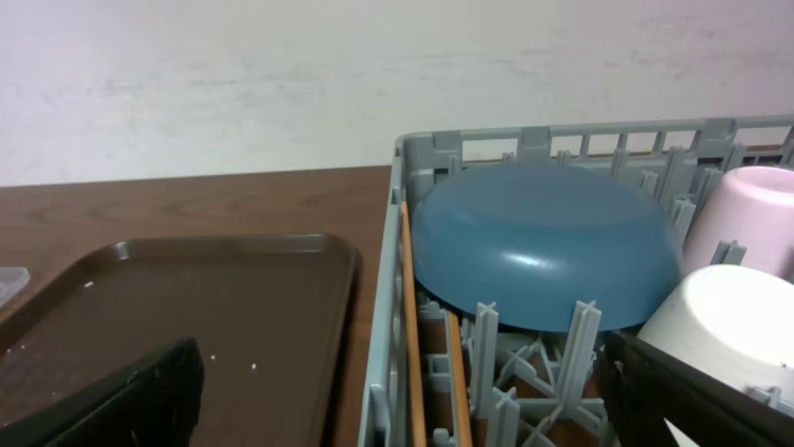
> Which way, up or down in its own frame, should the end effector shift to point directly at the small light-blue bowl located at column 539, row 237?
down
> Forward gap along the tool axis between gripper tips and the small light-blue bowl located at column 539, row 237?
5.7 inches
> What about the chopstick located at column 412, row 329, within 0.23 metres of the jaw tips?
yes
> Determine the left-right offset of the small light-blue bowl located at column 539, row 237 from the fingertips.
3.4 inches right
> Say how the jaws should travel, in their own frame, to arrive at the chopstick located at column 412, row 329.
0.4 inches right / 3.6 inches down / 4.9 inches forward
